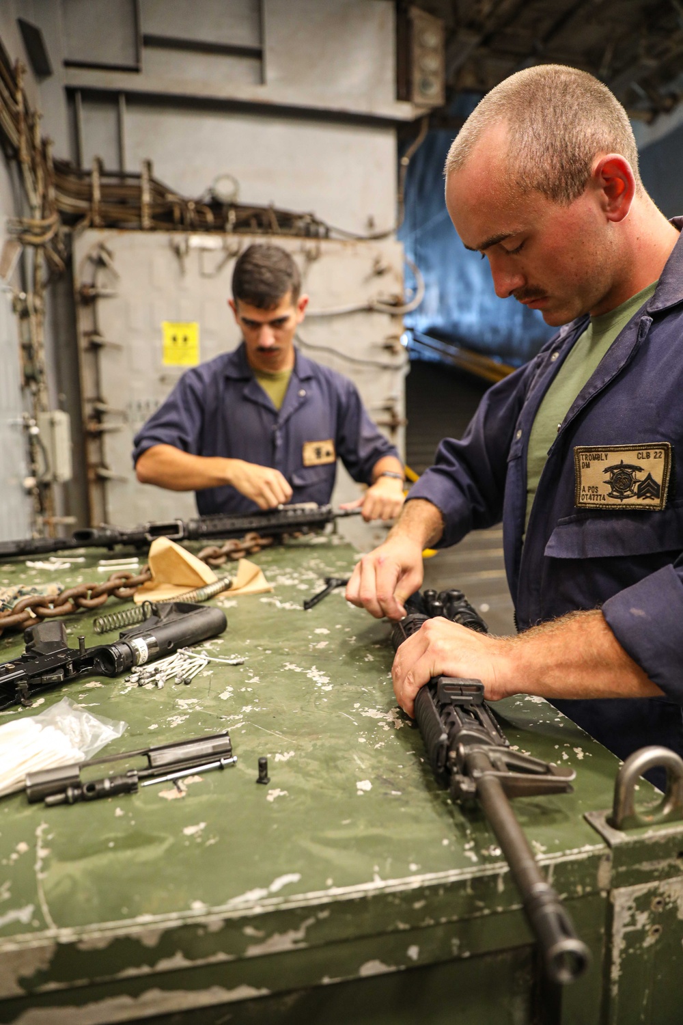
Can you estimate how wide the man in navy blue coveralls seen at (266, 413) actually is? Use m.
0.55

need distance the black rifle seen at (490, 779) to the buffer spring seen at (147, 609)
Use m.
0.60

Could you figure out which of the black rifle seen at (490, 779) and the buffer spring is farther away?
buffer spring

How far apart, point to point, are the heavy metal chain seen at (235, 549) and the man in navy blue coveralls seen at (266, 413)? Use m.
0.52

